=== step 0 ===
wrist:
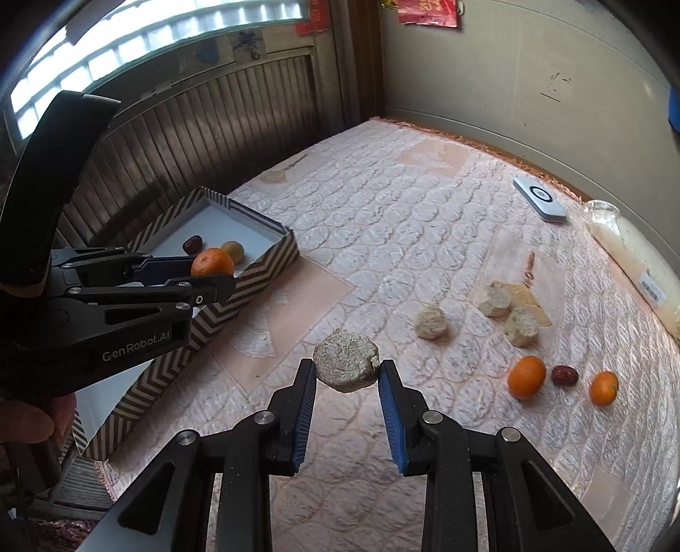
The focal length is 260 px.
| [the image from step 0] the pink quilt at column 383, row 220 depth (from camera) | 29 centimetres |
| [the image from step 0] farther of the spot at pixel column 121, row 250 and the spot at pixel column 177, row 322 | The spot at pixel column 121, row 250 |
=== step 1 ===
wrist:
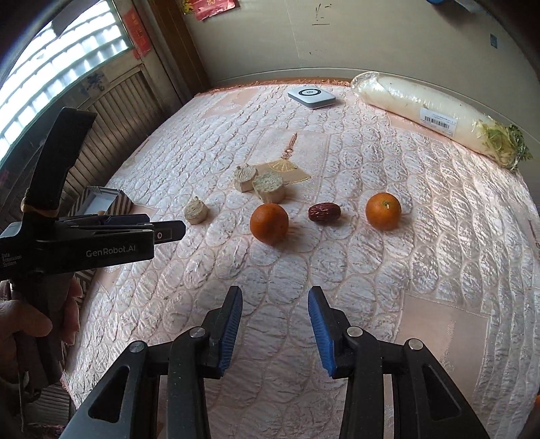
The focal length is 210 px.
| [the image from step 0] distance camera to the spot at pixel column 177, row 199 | 40 centimetres |
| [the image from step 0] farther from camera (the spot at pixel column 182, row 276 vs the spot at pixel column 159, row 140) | The spot at pixel column 159, row 140 |
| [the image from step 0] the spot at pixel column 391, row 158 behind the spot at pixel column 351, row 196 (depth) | 6 centimetres |
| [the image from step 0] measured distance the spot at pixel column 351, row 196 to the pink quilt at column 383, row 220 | 7 centimetres |
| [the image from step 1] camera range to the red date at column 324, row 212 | 17 centimetres |
